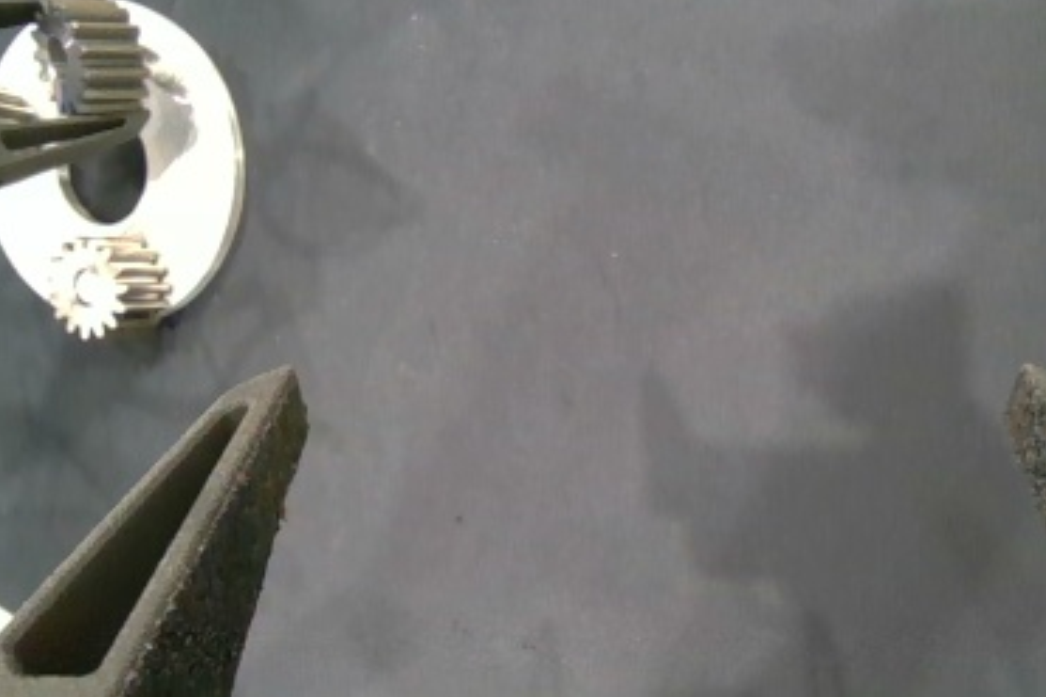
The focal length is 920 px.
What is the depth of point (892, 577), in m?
0.329
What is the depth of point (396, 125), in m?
0.362
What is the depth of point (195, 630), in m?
0.090
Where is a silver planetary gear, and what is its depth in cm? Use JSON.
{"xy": [91, 55], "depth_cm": 35.4}
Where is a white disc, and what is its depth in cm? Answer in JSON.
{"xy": [193, 207], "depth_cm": 38.5}
